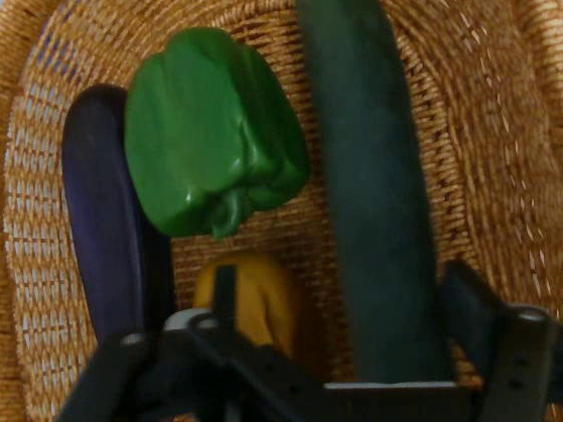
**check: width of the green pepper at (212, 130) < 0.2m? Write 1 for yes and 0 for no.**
1

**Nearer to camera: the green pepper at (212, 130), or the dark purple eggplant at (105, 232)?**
The green pepper.

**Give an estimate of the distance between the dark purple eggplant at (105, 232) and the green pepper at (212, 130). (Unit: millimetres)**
75mm.

